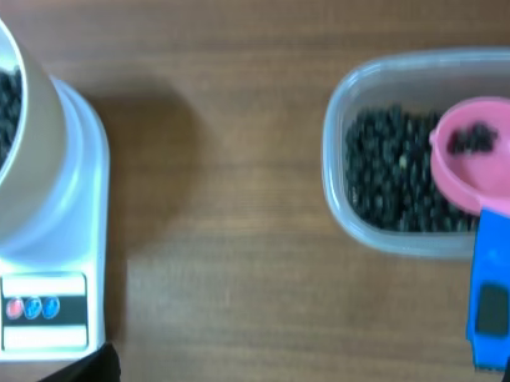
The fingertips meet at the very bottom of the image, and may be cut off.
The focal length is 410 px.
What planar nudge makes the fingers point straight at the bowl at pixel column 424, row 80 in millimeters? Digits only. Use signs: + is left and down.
[-66, -48]

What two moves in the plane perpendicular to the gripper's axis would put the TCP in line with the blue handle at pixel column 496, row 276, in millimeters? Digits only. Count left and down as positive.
[-91, 38]

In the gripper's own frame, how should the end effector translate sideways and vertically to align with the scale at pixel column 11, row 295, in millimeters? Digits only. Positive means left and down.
[223, 97]

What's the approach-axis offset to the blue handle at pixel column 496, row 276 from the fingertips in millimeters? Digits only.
103

